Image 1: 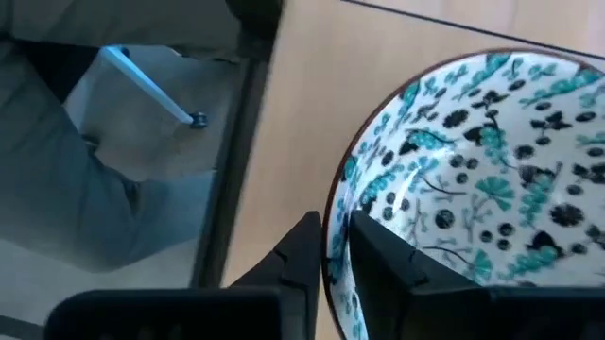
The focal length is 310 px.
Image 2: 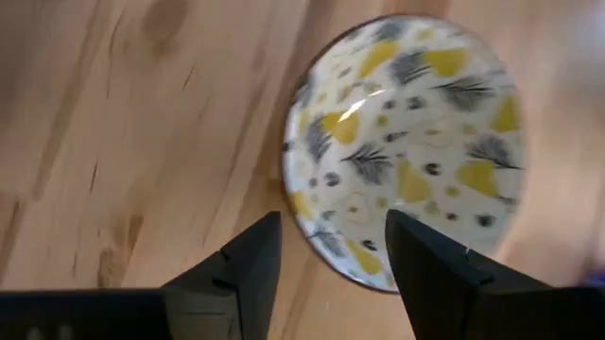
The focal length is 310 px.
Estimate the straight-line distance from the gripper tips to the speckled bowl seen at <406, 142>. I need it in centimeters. 10.2
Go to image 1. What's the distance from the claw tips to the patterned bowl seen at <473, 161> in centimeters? 7.4
